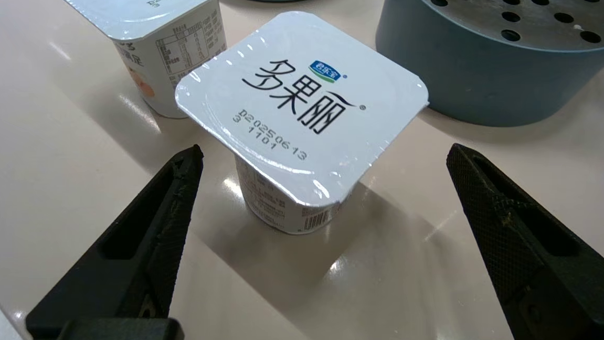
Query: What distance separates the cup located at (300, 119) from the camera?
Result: 11.2cm
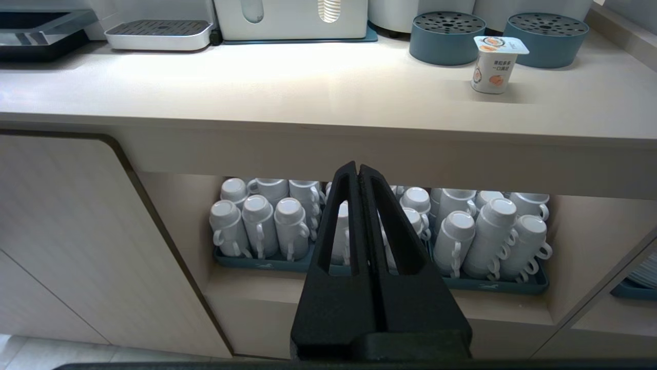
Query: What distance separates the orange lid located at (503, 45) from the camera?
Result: 44.8cm
